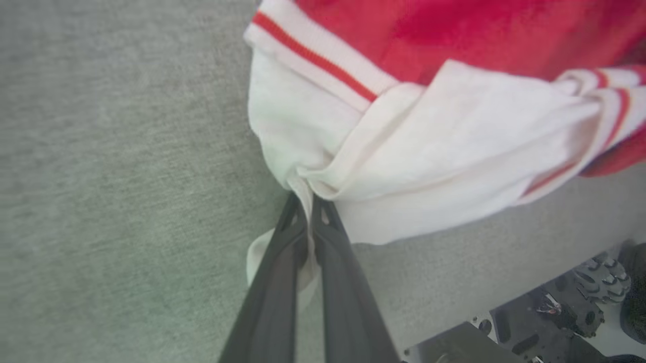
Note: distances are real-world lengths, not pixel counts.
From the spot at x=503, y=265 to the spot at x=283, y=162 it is 12.6 cm.
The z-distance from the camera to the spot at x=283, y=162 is 9.1 cm.
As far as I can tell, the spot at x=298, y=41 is 8.5 cm from the camera.
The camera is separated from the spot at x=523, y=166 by 10.3 cm.
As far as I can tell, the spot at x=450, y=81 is 9.3 cm from the camera.
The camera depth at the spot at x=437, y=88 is 9.3 cm.
